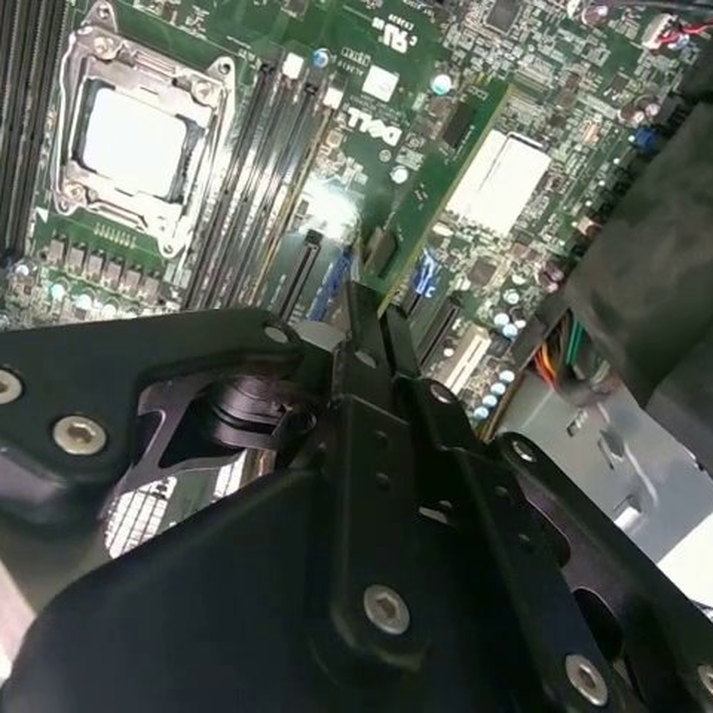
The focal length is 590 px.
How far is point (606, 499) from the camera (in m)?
0.24
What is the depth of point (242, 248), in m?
0.30
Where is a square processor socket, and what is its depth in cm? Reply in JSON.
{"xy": [144, 119], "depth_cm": 26.8}
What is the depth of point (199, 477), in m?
0.32
